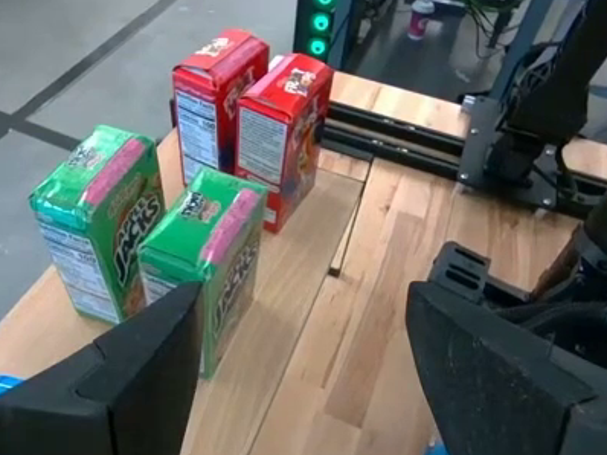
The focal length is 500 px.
> Which side edge of the image is the green cereal box at 96,202 close to, left or right?
left
> Ignoring the half of the frame that the green cereal box at 96,202 is in, which half remains to look at, right or left?
right
